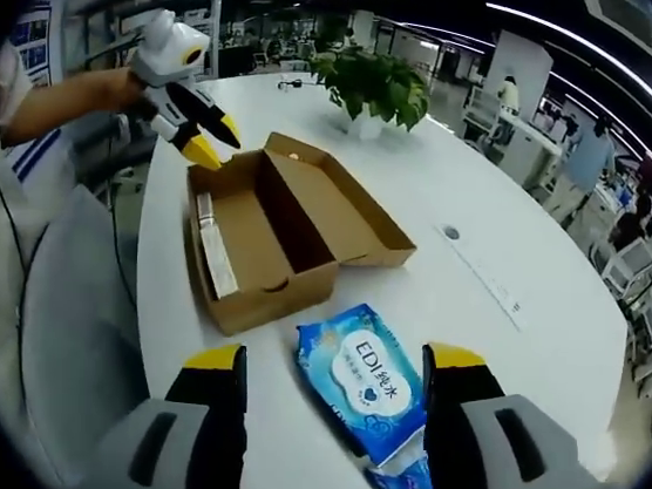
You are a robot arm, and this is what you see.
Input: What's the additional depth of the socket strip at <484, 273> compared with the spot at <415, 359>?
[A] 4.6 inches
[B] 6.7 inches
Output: A
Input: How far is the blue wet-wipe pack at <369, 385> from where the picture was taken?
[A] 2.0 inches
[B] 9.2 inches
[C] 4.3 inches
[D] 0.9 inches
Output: B
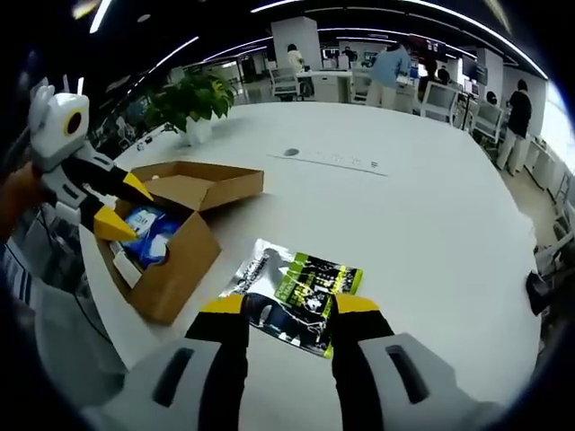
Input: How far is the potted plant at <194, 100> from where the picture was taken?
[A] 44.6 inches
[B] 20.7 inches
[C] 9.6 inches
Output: B
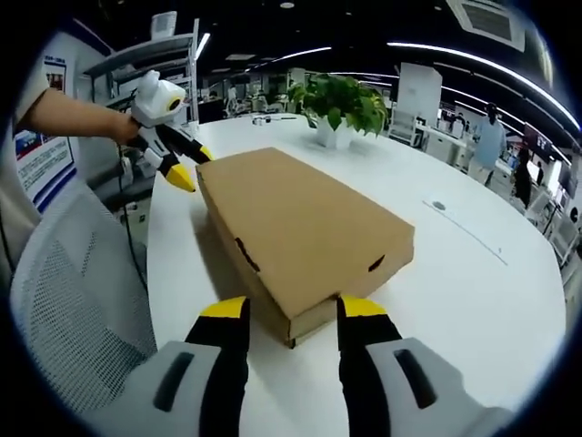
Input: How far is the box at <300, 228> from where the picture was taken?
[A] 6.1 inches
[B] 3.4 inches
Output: A
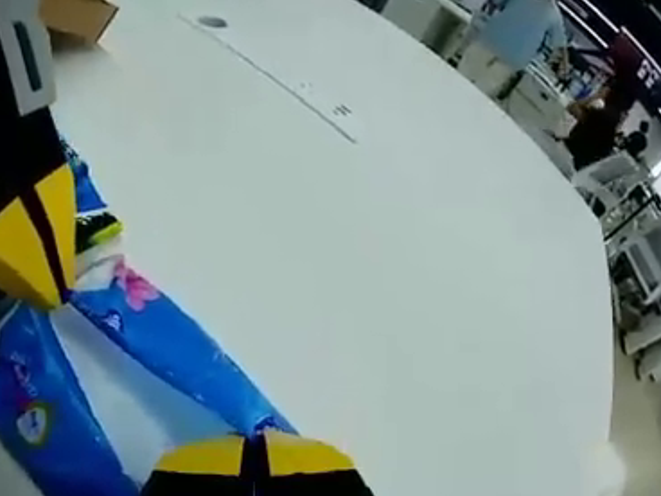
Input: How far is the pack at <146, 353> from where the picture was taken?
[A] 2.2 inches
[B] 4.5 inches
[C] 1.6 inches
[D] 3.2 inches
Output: B
